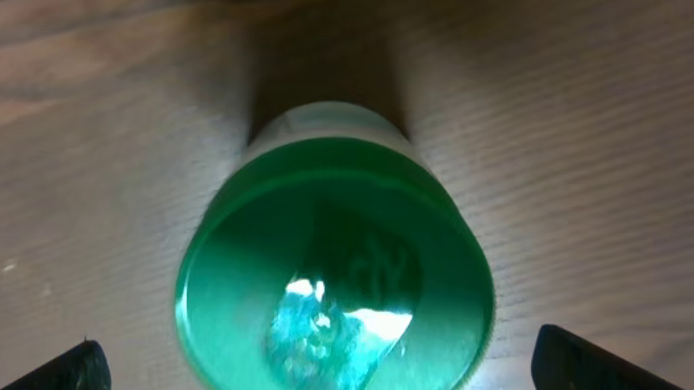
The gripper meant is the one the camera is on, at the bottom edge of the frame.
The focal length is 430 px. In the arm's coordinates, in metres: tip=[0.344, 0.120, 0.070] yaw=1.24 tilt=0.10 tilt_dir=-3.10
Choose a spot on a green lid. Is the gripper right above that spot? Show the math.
Green lid: at (335, 285)
Spot straight below the gripper: (308, 373)
Error right in the image ≈ 0.005 m
Error up in the image ≈ 0.024 m
Image right, in the arm's axes = (cos(yaw), sin(yaw)) = (cos(1.24), sin(1.24)) = (0.325, 0.946)
Image up, in the arm's axes = (-sin(yaw), cos(yaw)) = (-0.946, 0.325)
Move = error right × image right + error up × image up = 0.005 × (0.325, 0.946) + 0.024 × (-0.946, 0.325) = (-0.021, 0.013) m
Goal = tip + move = (0.344, 0.120) + (-0.021, 0.013) = (0.323, 0.133) m
Distance to move = √((-0.021)² + 0.013²) = 0.025 m
Lined up (within 0.02 m)? 0.025 ≥ 0.02, so no
